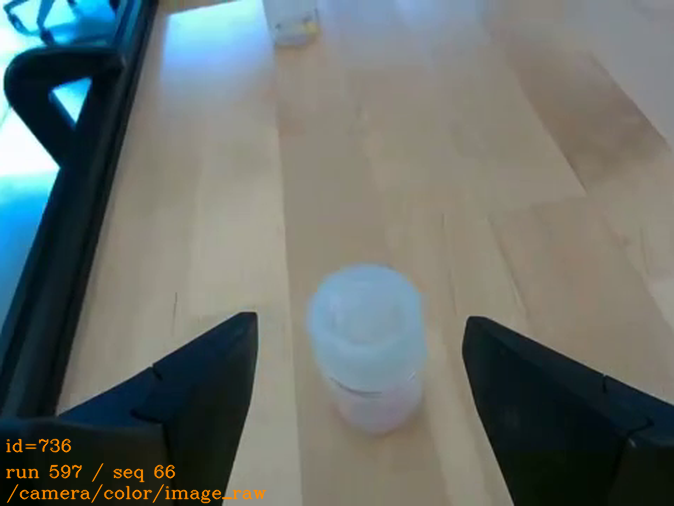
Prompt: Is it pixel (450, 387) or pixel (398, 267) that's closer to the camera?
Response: pixel (450, 387)

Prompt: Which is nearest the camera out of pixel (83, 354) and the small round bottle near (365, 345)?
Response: the small round bottle near (365, 345)

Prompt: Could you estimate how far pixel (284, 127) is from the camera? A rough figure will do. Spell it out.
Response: twenty-seven centimetres

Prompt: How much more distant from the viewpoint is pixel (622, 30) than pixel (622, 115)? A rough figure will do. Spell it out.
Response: four centimetres

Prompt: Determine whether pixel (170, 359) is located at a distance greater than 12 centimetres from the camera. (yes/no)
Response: no

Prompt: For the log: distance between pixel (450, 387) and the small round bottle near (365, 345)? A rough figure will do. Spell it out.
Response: seven centimetres

